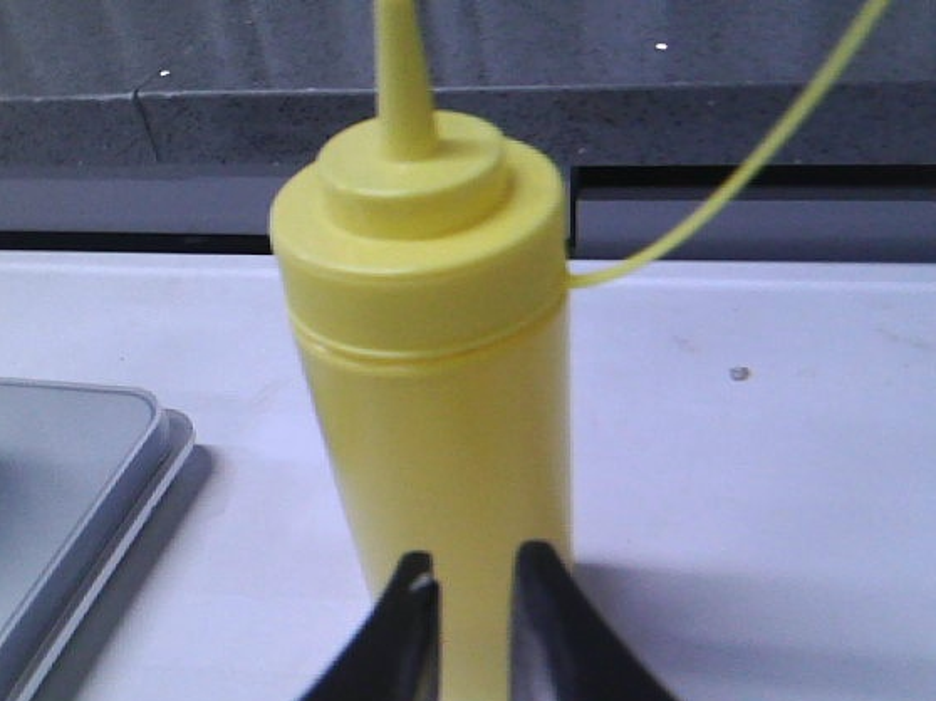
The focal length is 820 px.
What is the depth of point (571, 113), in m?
0.39
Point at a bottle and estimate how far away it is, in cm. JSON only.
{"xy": [418, 238], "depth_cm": 14.8}
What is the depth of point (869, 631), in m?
0.27
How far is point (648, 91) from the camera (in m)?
0.38
